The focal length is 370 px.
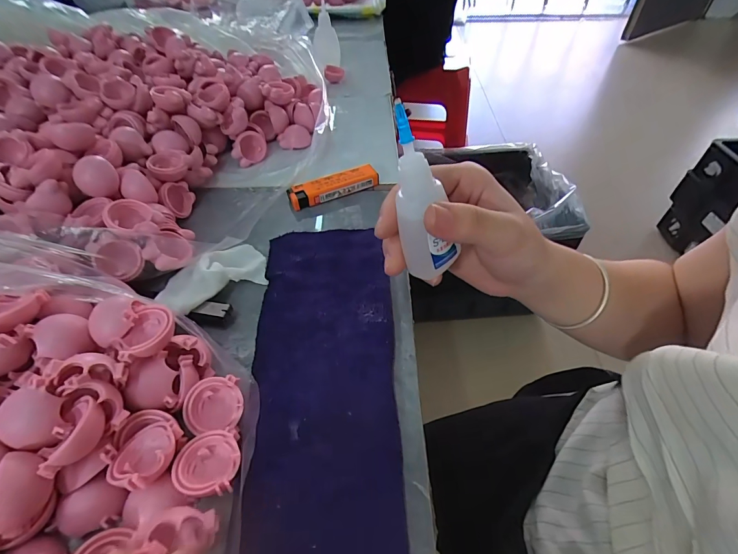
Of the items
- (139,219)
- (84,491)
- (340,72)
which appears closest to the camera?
(84,491)

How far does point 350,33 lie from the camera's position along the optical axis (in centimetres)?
71.4

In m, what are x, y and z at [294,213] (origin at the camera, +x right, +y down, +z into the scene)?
(-0.064, -0.055, 0.320)

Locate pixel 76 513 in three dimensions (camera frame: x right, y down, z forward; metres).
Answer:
(-0.130, 0.105, 0.164)

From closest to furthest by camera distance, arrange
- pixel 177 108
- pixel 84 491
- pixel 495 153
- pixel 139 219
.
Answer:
pixel 84 491 < pixel 139 219 < pixel 177 108 < pixel 495 153

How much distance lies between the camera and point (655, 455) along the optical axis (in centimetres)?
22.8

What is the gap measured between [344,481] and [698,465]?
185 millimetres

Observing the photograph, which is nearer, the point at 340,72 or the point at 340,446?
the point at 340,446

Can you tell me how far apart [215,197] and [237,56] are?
21.3 centimetres

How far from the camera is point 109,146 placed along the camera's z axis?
0.286 m

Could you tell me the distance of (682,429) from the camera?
203 millimetres

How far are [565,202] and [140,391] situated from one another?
3.275 feet

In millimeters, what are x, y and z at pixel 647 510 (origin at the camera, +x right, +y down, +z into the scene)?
(181, 152, 242)

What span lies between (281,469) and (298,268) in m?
0.132

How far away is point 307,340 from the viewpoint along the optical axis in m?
0.227

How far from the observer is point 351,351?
0.731 ft

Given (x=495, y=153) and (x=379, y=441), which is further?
(x=495, y=153)

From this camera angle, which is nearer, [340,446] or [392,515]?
[392,515]

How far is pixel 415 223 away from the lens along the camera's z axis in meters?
0.190

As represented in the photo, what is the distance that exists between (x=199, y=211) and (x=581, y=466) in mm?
382

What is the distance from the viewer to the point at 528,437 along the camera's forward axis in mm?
349

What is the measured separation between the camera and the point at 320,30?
48.9 cm

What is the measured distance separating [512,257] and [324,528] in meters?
0.164
